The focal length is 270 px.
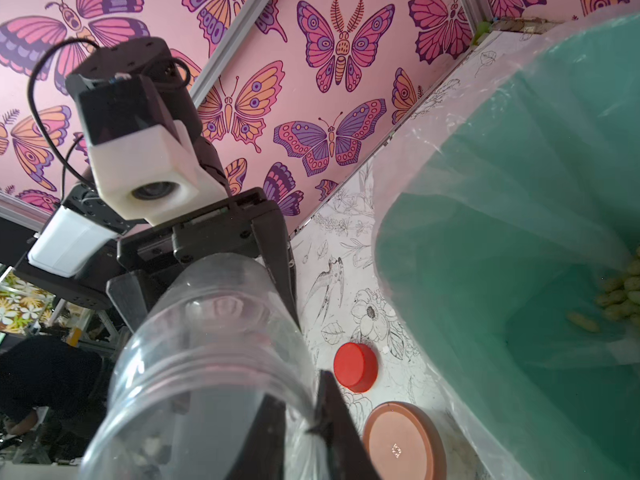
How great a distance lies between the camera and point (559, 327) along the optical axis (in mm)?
321

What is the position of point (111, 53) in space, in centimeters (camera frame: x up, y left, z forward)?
(11.6, 13.9, 16.8)

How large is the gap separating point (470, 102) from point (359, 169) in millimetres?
506

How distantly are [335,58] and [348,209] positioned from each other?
32.2 centimetres

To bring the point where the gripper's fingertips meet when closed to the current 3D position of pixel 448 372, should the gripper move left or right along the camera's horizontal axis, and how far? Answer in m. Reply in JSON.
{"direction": "right", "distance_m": 0.073}

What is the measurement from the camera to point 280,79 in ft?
1.978

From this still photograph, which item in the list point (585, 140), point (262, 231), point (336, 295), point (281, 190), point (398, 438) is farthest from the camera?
point (281, 190)

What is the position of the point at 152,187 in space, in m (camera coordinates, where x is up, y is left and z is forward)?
(0.021, 0.072, 0.110)

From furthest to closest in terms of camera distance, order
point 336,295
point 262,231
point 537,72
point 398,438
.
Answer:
point 336,295, point 398,438, point 537,72, point 262,231

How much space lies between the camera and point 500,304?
0.338 m

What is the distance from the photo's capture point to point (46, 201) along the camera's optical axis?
611 millimetres

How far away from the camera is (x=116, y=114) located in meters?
0.099

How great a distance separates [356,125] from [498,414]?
2.244 feet

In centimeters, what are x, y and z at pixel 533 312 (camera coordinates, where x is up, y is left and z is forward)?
(-8.1, -25.4, 34.3)

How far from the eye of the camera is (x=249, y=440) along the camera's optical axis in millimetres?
66

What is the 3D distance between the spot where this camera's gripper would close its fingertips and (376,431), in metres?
0.261

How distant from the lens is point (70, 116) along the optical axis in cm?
53.0

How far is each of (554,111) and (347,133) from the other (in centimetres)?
55.9

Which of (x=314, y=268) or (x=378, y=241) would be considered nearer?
(x=378, y=241)

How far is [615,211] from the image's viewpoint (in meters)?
0.261

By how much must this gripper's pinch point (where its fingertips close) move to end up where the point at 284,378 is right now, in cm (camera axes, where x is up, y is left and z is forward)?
(0.7, 0.5, -0.8)

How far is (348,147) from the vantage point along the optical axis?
0.749 meters

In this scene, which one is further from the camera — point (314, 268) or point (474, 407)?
point (314, 268)

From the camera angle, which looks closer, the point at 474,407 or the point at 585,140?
the point at 474,407

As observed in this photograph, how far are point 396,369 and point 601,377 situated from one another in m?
0.222

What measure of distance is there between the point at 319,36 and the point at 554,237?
562 millimetres

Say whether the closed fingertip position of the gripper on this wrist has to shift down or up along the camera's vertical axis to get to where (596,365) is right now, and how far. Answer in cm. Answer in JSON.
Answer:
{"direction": "down", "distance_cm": 6.5}
